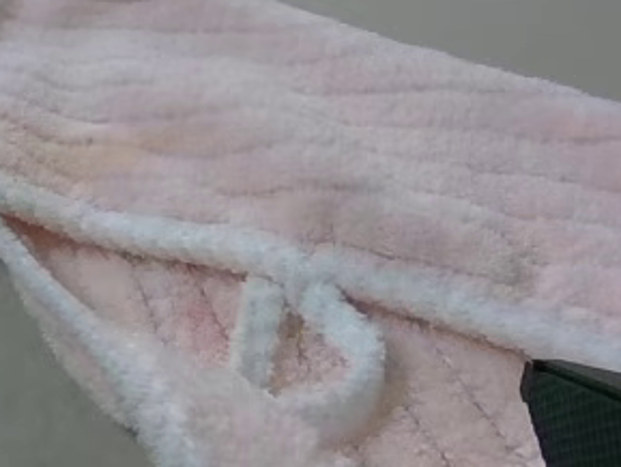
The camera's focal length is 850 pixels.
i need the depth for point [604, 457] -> Approx. 91 mm
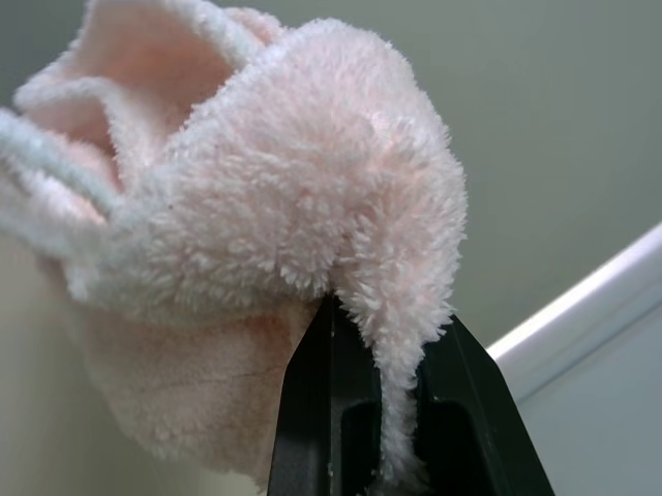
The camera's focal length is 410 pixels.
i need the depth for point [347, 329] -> Approx. 69 mm
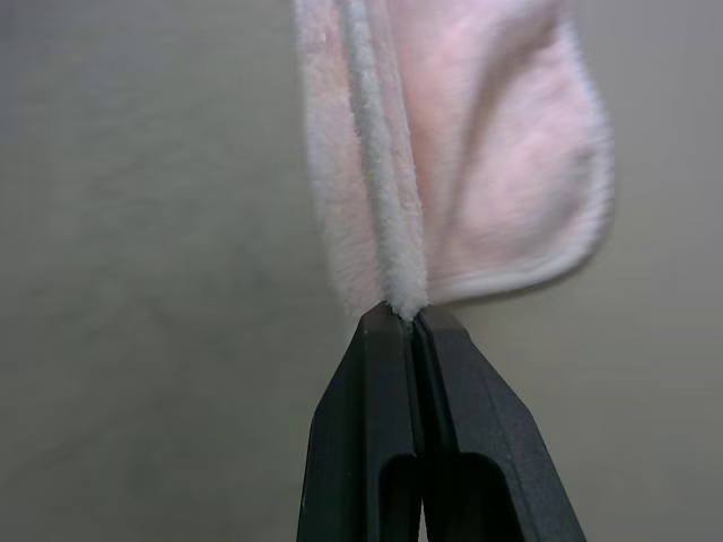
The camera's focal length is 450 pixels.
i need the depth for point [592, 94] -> Approx. 201 mm
